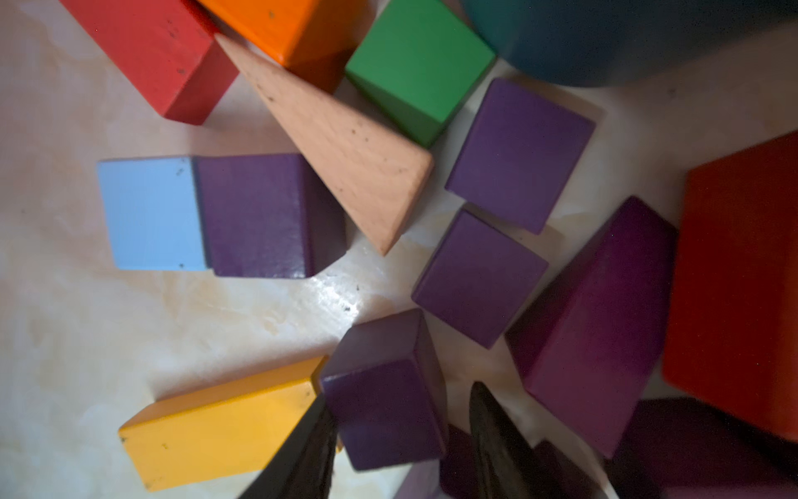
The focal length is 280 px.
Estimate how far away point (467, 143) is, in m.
0.077
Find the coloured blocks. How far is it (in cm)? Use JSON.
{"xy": [414, 65], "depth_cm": 7.5}
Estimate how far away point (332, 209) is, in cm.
8.8
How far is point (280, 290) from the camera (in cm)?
10.7
